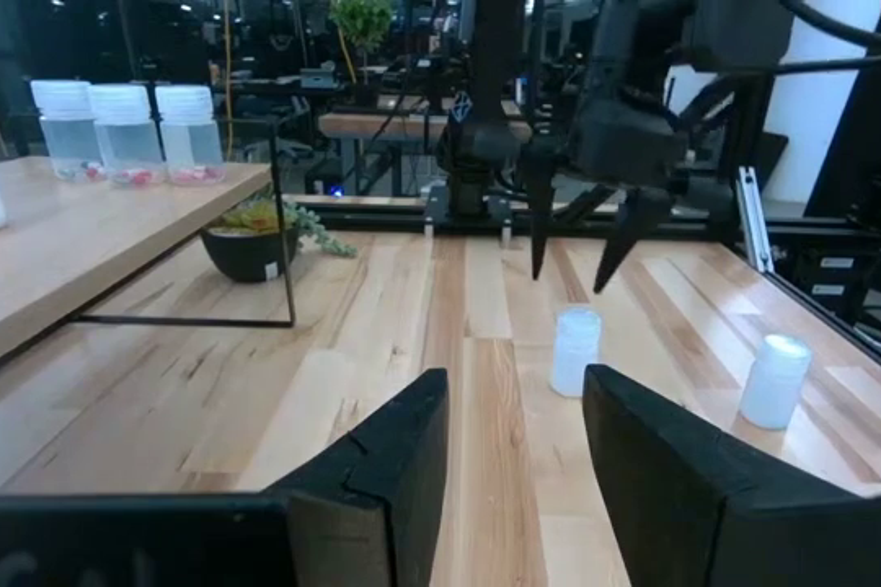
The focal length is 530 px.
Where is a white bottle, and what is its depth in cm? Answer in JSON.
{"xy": [126, 131], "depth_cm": 35.7}
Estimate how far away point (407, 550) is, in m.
0.07
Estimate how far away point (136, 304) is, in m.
0.52
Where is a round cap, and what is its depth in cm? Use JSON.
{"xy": [61, 100], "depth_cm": 34.2}
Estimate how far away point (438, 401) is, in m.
0.09
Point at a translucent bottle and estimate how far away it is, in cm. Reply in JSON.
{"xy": [191, 144], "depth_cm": 37.1}
